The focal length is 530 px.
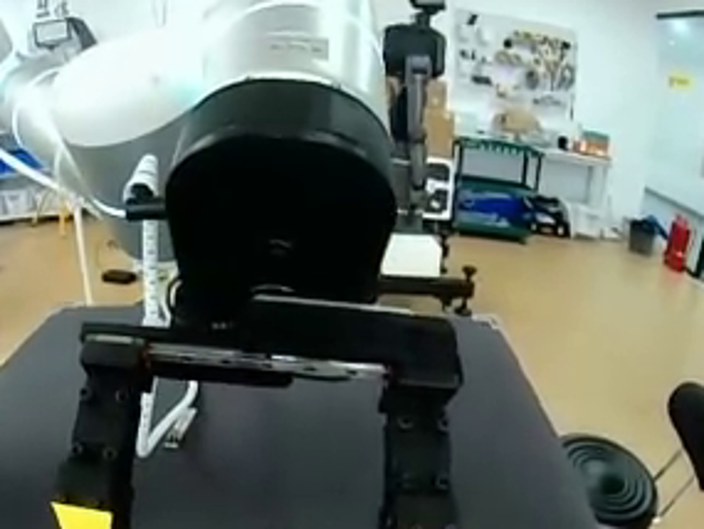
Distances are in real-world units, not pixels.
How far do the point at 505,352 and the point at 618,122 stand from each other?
4465 mm

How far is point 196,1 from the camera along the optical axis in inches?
149.21

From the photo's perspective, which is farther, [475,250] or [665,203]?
[665,203]

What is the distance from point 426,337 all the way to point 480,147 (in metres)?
4.104

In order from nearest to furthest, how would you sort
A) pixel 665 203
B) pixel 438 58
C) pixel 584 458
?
pixel 584 458
pixel 438 58
pixel 665 203

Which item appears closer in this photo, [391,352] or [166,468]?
[391,352]

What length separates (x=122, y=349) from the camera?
166mm

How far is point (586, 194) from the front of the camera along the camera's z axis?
4.427 m

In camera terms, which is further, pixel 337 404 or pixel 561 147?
pixel 561 147

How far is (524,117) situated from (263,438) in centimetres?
428.5

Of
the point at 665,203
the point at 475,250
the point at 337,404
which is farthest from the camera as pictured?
the point at 665,203

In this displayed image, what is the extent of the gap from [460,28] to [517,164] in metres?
1.222

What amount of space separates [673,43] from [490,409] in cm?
486.7

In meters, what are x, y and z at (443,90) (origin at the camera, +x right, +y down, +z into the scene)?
(0.676, -1.288, 3.642)

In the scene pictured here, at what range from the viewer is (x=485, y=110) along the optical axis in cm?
419.4

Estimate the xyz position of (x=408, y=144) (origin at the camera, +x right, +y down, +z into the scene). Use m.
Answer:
(0.284, -0.597, 2.535)

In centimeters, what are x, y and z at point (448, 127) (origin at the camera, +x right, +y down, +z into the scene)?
(68.2, -98.2, 357.1)

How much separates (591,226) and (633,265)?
2.265ft

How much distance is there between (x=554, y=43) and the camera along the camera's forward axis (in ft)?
13.175

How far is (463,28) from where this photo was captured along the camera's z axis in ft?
13.048

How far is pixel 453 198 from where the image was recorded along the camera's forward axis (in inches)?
148.54

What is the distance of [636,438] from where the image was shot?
171.6 centimetres

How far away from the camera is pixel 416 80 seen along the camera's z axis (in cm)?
237.3
